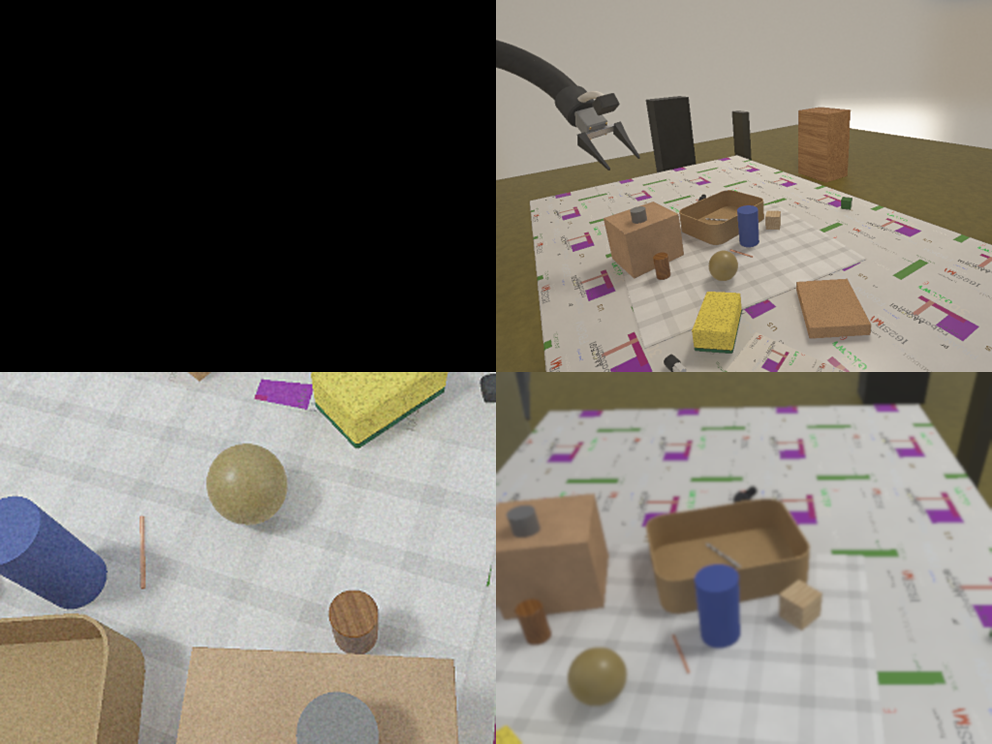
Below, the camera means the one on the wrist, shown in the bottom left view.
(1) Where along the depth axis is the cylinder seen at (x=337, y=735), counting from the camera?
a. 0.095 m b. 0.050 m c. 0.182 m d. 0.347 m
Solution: c
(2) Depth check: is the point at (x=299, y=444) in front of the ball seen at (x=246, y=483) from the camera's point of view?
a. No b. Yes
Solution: a
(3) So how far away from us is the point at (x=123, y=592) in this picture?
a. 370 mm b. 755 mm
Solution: a
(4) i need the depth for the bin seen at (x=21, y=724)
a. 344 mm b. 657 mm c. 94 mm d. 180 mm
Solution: a
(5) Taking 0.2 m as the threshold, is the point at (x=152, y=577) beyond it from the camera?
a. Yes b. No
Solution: a
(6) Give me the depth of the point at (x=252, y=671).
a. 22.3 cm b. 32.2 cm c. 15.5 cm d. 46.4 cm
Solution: a
